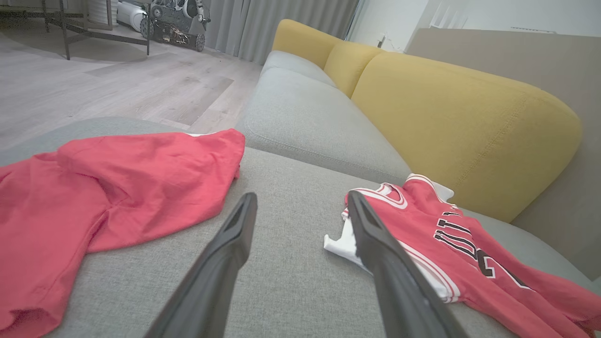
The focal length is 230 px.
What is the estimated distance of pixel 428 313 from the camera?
0.181 ft

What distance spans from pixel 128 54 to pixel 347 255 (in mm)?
2376

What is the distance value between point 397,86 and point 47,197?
1144mm

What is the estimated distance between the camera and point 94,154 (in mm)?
205

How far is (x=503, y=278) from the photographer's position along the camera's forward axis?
27.4 cm

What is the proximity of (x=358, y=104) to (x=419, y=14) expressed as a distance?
85.3cm

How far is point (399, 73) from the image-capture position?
3.434ft

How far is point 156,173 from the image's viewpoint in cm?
21.8

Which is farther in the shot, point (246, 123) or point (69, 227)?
point (246, 123)

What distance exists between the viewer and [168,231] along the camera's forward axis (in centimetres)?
20.8

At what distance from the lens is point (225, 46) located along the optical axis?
318.4 centimetres

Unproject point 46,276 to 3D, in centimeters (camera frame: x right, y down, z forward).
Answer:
(-17.3, 6.6, 14.5)

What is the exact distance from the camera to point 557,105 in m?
0.53

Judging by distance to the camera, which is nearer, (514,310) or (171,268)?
(171,268)

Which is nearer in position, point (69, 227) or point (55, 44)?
point (69, 227)

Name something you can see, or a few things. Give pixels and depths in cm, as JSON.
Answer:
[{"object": "yellow backrest", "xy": [460, 118], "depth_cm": 65.0}, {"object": "jersey", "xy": [450, 244], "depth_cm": 30.3}]

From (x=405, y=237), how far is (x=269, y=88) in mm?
799

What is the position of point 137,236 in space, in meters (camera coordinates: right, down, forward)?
(-0.139, 0.049, 0.191)
